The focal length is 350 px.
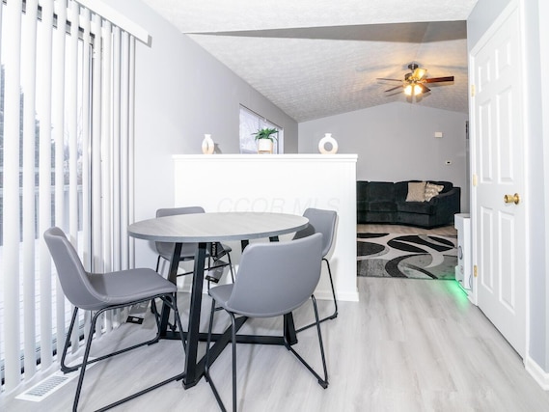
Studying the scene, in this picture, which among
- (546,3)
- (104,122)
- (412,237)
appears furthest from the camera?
(412,237)

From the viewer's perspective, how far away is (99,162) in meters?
2.22

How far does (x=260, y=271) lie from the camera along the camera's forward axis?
1.32 m

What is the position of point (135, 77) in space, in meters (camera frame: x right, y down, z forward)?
(-1.01, -0.93, 2.57)

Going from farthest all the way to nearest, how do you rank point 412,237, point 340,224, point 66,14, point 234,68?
point 412,237 > point 234,68 > point 340,224 > point 66,14

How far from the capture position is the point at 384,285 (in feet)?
10.6

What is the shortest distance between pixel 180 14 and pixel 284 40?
130cm

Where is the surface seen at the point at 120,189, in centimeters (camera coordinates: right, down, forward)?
(-106, -11, 243)

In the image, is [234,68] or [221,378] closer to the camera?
[221,378]

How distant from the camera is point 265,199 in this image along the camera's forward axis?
2.98 m

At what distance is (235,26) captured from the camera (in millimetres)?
2896

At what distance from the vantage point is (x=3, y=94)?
1.63 metres

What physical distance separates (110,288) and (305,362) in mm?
1016

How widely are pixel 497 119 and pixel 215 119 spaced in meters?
2.82

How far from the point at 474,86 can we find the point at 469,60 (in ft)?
0.80

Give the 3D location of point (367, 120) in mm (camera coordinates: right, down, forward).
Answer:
(2259, -2093, 8549)

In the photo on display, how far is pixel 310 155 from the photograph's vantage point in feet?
9.30

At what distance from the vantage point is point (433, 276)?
346cm

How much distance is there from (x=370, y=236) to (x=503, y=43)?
4.08 m

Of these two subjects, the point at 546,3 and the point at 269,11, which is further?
the point at 269,11

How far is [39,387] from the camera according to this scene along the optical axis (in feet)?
5.58

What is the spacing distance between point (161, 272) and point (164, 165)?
895 millimetres

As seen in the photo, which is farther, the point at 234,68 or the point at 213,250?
the point at 234,68
